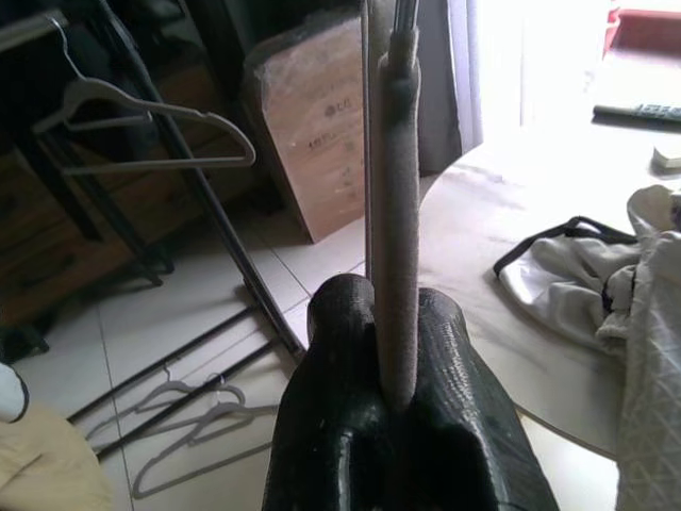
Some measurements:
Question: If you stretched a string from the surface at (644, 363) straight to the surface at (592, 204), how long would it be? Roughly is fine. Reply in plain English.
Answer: About 24 centimetres.

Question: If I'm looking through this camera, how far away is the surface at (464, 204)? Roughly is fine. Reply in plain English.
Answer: Close to 57 centimetres.

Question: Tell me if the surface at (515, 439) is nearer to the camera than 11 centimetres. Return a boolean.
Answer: true

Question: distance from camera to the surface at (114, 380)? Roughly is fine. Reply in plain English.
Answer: Roughly 106 centimetres from the viewpoint.

